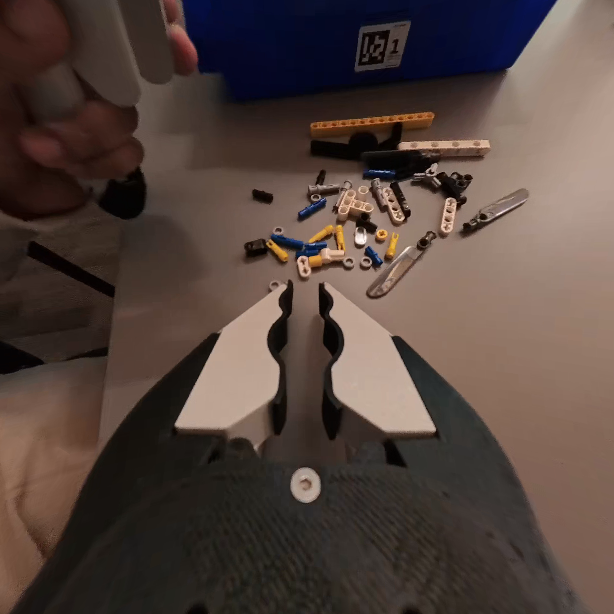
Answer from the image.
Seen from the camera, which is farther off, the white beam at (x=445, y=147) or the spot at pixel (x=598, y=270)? the white beam at (x=445, y=147)
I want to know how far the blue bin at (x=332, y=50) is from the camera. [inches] 8.3 in
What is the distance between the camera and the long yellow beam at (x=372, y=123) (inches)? 8.5 in
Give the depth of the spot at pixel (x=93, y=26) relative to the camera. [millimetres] 88 mm
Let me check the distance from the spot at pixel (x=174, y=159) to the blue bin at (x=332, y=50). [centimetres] 15.9 cm
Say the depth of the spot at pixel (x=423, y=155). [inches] 7.9 in
